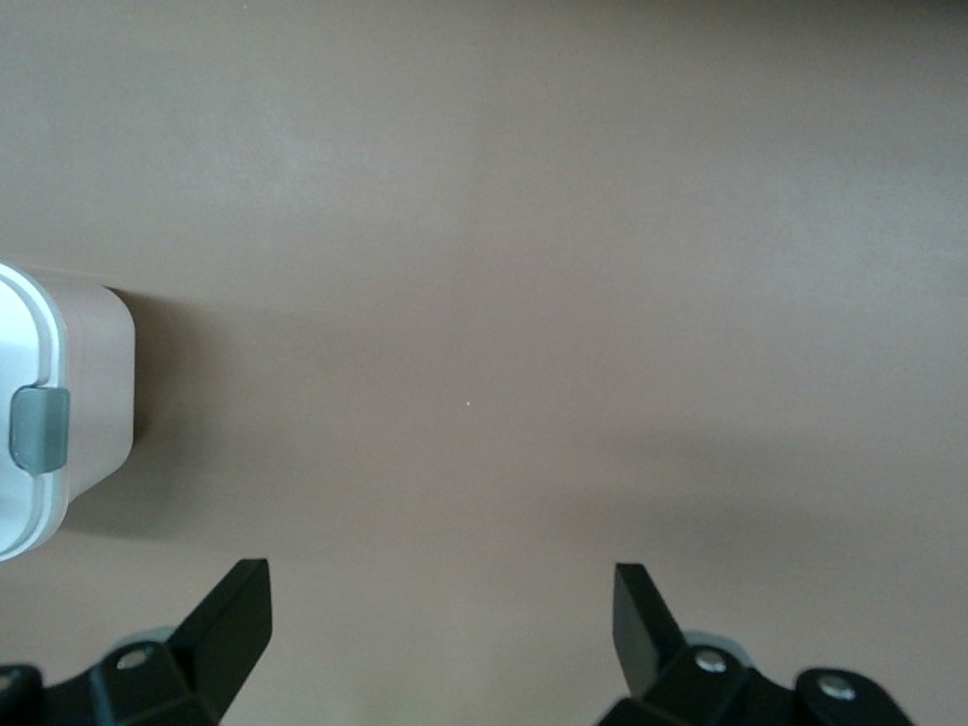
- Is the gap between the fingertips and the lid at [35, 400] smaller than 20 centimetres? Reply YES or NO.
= NO
